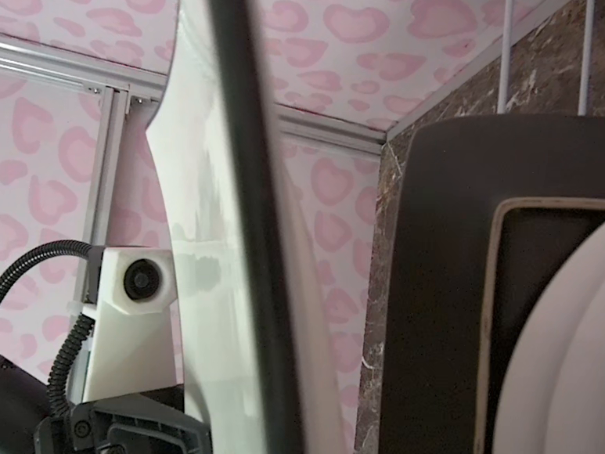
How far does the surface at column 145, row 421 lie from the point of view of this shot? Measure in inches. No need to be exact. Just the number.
9
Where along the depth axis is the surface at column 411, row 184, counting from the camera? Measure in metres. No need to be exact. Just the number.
0.20
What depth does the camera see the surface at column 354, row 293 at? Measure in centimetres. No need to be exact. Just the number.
83
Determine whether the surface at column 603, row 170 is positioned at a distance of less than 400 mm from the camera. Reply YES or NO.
YES.
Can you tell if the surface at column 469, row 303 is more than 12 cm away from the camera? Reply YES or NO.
YES.
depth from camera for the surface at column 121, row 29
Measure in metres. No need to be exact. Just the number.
0.67
